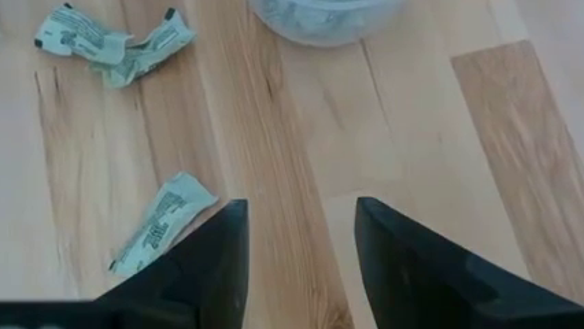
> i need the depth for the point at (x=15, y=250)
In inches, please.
8 inches
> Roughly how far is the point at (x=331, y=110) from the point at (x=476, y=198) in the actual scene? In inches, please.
3 inches
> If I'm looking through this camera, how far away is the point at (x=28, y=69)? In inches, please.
9 inches
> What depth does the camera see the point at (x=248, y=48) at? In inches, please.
9 inches
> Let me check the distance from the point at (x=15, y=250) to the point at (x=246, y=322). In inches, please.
5 inches
